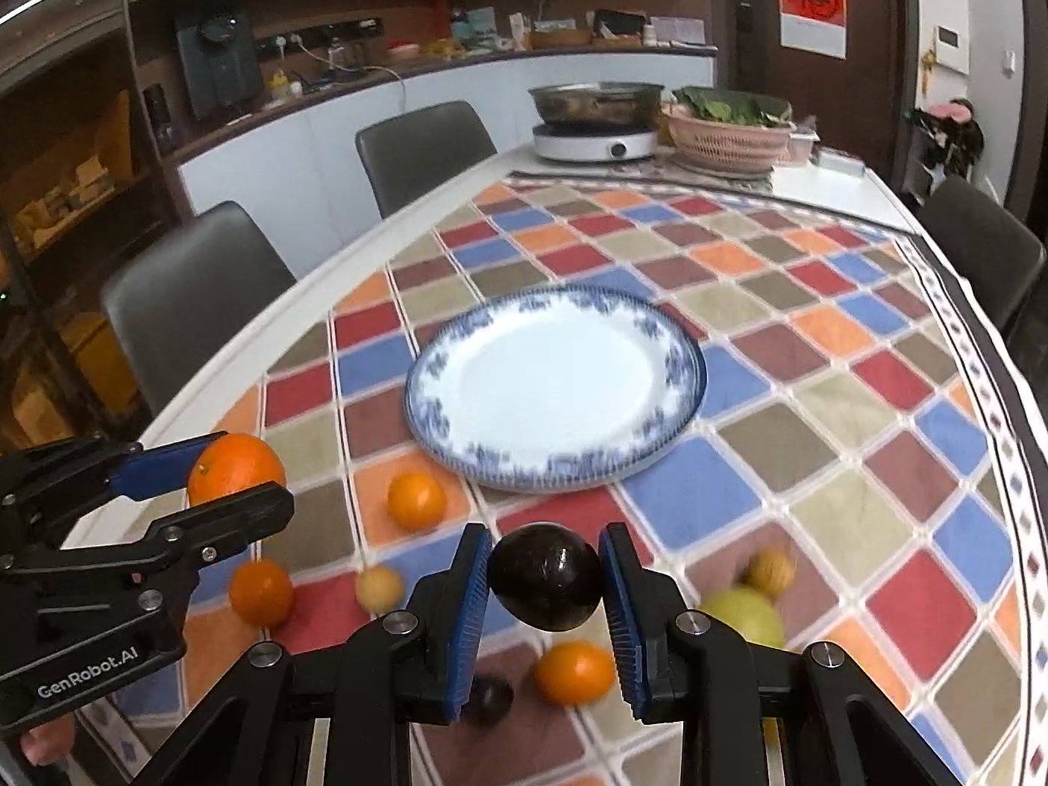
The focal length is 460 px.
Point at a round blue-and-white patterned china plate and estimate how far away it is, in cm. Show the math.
Position in the image: (547, 388)
Opposite edges: (404, 404), (705, 373)
Span in the image = √((705 - 404)² + (404 - 373)²) = 303 px
True span ≈ 21.5 cm
Depth = focal length · true span / span in the image = 460 · 21.5 / 303 = 32.6 cm
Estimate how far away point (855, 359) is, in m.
0.331
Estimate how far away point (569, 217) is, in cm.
57.2
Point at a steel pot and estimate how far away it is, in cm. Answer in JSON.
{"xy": [606, 103], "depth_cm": 64.8}
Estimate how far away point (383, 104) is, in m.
1.097
